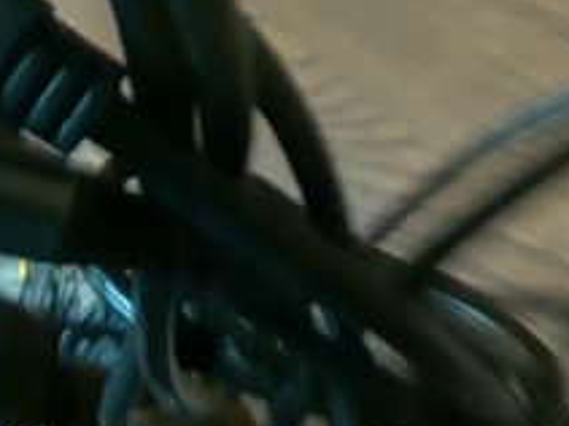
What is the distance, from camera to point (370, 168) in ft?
1.599

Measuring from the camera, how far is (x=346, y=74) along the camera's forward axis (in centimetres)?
53.2

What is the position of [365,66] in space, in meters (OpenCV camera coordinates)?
(0.050, -0.088, 0.519)

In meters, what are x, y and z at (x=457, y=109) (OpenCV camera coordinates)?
(0.090, -0.053, 0.443)

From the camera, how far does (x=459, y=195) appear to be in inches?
16.66

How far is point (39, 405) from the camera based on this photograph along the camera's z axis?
469 millimetres

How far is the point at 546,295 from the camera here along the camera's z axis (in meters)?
0.364

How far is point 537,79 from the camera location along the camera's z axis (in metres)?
0.402

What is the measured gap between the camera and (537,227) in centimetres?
37.7

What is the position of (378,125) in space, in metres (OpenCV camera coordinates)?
(0.055, -0.050, 0.492)

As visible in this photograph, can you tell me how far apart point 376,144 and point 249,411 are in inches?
6.47

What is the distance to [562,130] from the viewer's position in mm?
382

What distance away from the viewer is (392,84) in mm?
494
